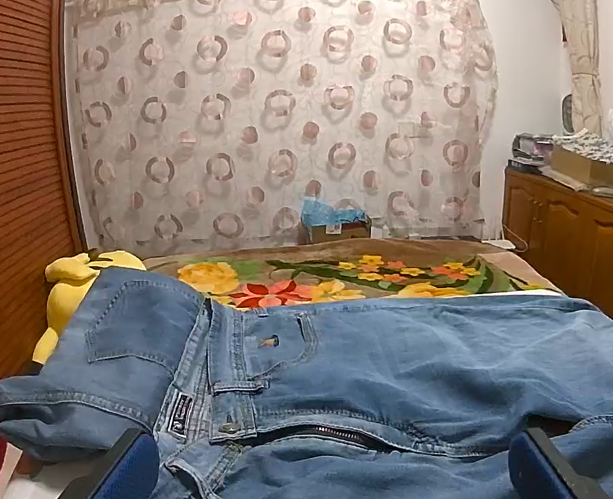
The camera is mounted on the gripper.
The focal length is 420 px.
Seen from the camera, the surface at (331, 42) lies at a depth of 188 cm.
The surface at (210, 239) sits 210 cm from the camera.
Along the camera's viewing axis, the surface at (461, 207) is 210 cm out.
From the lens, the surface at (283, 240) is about 214 cm away.
